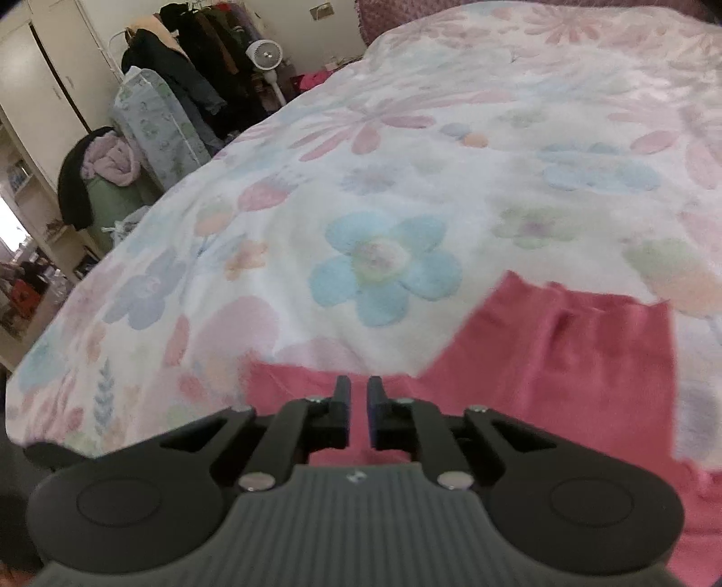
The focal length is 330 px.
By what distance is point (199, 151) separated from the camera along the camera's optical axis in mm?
1527

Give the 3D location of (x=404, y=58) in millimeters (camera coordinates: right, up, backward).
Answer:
(170, 861, -925)

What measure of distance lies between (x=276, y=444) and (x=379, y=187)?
373mm

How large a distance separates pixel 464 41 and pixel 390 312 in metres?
1.149

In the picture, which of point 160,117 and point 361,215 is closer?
point 361,215

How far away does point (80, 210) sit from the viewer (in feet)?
4.223

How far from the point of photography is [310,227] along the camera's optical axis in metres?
0.385

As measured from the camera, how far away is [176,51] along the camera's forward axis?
1278 millimetres

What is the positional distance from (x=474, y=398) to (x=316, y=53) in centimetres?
240.5

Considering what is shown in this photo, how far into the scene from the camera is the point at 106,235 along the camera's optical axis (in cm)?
139.4

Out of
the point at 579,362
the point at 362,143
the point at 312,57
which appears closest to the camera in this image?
the point at 579,362

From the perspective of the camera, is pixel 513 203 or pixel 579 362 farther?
pixel 513 203

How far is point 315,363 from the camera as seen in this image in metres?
0.259

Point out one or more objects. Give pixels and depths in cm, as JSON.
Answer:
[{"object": "fan", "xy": [266, 55], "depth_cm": 160.3}]

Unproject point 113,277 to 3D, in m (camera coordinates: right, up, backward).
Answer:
(-0.489, 0.055, -0.543)

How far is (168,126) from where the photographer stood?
1363 mm

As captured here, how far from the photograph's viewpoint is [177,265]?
0.457 meters

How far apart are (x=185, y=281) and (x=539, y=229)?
0.423 metres
